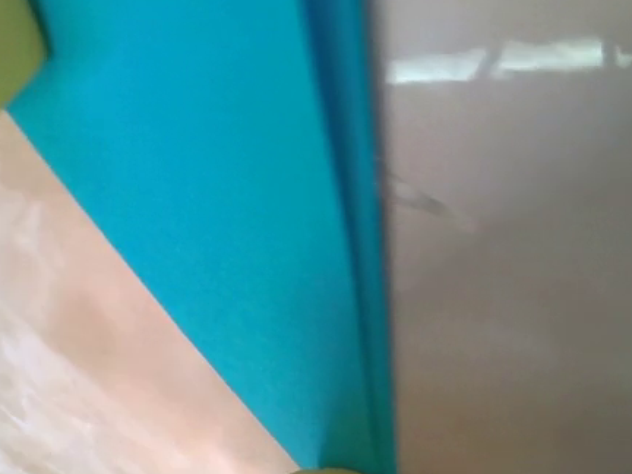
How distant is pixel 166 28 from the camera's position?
0.259 ft

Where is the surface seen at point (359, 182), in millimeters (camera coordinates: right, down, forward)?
(5, -7, 70)

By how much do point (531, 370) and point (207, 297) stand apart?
50 mm

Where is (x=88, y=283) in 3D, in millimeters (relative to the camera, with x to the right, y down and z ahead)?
(-43, 9, 109)

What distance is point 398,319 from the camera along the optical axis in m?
0.07

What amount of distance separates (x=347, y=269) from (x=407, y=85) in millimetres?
24

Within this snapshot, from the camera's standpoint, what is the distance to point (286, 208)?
0.08 meters

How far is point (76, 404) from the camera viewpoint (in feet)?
0.41

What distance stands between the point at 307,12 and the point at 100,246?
0.06 metres

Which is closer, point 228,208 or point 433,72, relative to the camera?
point 433,72

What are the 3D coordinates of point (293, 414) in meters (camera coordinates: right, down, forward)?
(-0.004, 0.028, 0.089)

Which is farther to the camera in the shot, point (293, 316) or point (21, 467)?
point (21, 467)

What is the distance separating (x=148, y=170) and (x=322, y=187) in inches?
1.24

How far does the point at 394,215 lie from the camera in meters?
0.07

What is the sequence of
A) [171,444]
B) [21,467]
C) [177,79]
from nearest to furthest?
1. [177,79]
2. [171,444]
3. [21,467]

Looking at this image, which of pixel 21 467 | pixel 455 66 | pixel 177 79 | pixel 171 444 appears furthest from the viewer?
pixel 21 467

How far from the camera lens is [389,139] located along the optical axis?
67 millimetres

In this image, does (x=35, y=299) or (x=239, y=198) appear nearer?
(x=239, y=198)

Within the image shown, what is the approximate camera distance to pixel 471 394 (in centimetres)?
7.0

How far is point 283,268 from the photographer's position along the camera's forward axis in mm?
81

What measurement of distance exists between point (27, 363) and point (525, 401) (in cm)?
11.5

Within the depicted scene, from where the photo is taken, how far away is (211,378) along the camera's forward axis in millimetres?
98
